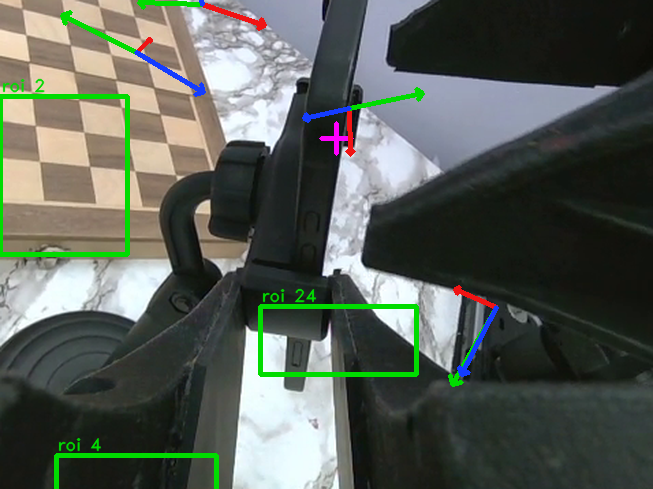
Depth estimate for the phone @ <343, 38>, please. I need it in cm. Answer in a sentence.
The z-distance from the camera to the phone @ <343, 38> is 9.8 centimeters.
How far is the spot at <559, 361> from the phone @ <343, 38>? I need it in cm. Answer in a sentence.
In the real scene, the spot at <559, 361> and the phone @ <343, 38> are separated by 43.7 centimeters, point to point.
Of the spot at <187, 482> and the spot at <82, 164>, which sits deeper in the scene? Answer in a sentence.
Between the spot at <187, 482> and the spot at <82, 164>, the object deeper in the scene is the spot at <82, 164>.
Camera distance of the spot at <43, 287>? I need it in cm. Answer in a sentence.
Seen from the camera, the spot at <43, 287> lies at a depth of 31.1 centimeters.
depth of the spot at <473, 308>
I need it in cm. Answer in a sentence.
The range from the camera to the spot at <473, 308> is 55.5 centimeters.
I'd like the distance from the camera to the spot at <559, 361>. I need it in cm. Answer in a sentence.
From where the picture was taken, the spot at <559, 361> is about 46.4 centimeters away.
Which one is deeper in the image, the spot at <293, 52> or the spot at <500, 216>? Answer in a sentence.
Ranking the spot at <500, 216> and the spot at <293, 52> by depth, the farther comes out as the spot at <293, 52>.
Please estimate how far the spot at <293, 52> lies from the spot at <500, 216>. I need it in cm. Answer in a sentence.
Between the spot at <293, 52> and the spot at <500, 216>, the distance is 59.6 centimeters.
